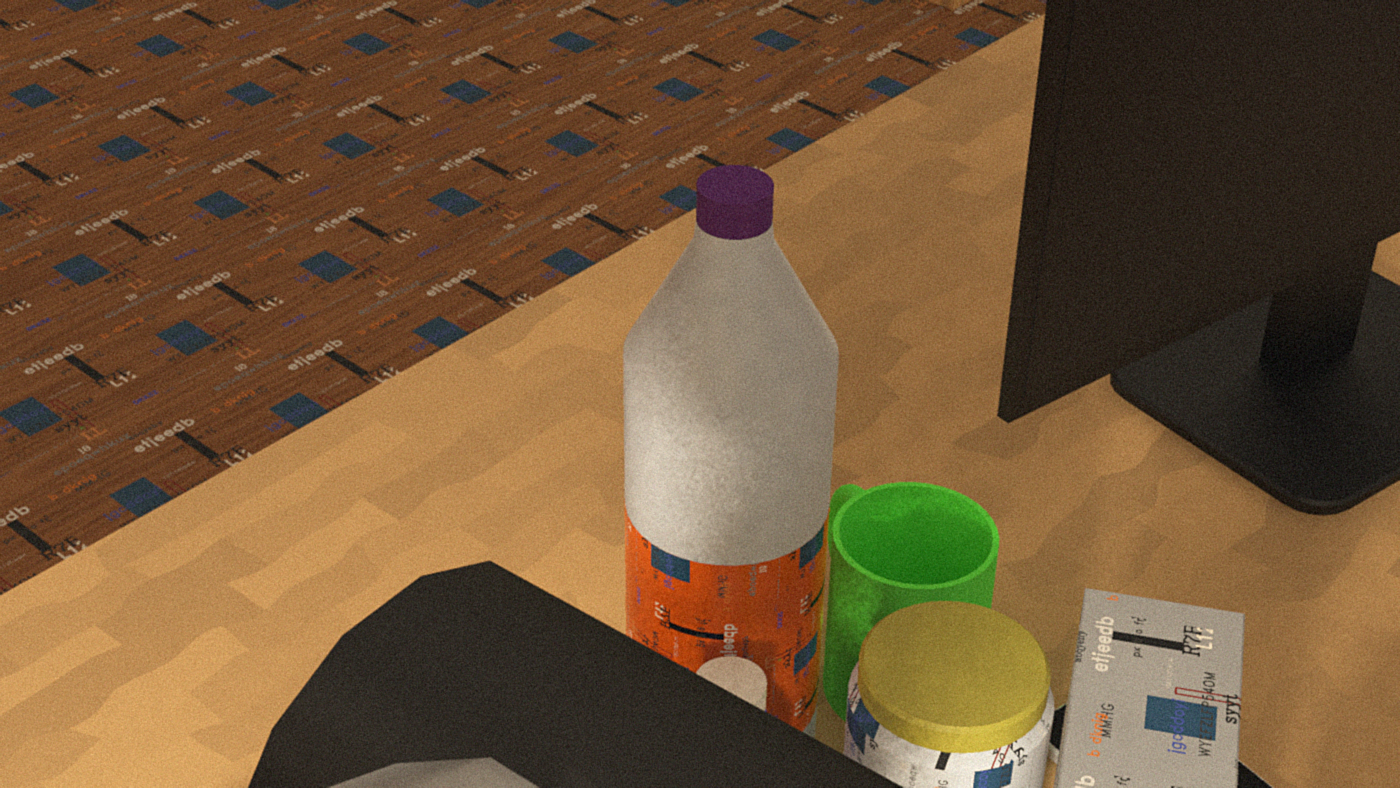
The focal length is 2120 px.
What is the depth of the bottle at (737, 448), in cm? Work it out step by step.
Physical span: about 8.5 cm
Opposite edges: (624, 442), (832, 454)
Apparent span = sqrt((832 - 624)^2 + (454 - 442)^2) = 208 px
Depth = focal length * physical span / apparent span = 2120 * 8.5 / 208 = 86.6 cm
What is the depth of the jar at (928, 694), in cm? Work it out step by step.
Physical span: about 8.5 cm
Opposite edges: (848, 694), (1052, 694)
Apparent span = 1052 - 848 = 204 px
Depth = focal length * physical span / apparent span = 2120 * 8.5 / 204 = 88.3 cm
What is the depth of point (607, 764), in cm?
41.3
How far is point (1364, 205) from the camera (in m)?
1.167
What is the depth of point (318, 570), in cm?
110.5
